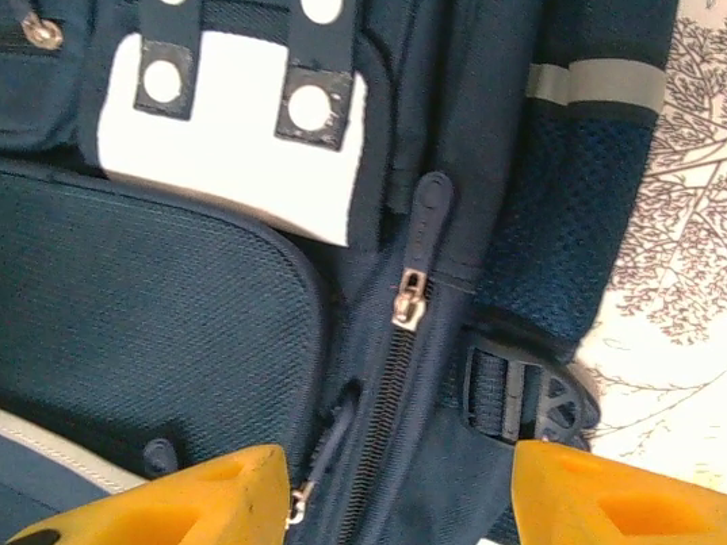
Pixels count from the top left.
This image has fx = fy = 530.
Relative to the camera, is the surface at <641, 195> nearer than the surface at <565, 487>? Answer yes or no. no
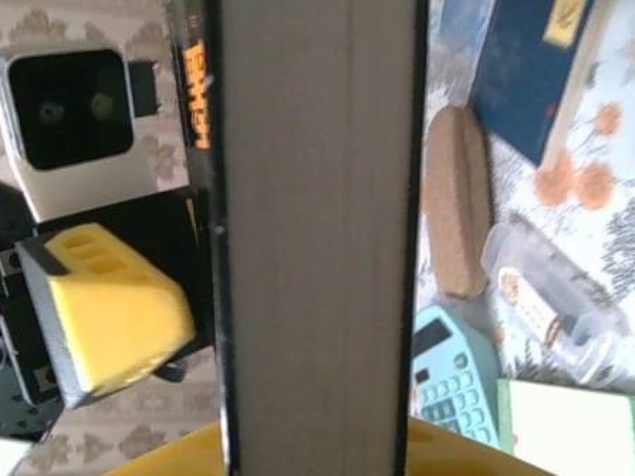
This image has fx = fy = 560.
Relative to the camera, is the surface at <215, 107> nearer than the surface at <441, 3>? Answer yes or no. yes
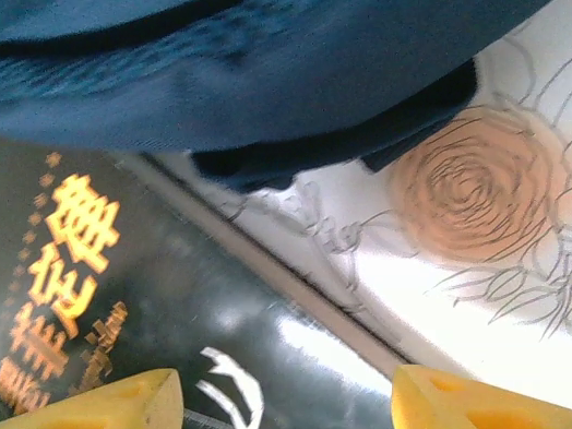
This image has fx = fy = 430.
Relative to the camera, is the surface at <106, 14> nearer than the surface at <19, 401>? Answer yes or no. yes
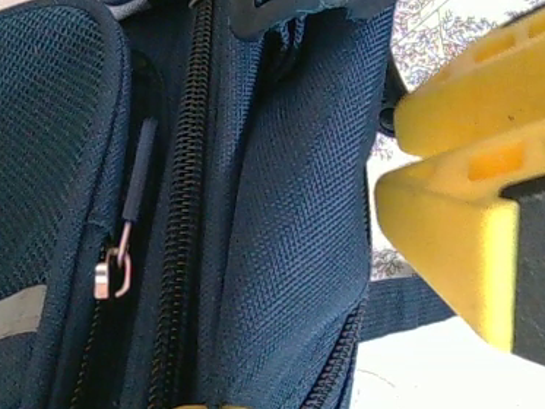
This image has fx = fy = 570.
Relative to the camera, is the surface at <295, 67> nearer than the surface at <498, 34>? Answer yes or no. yes
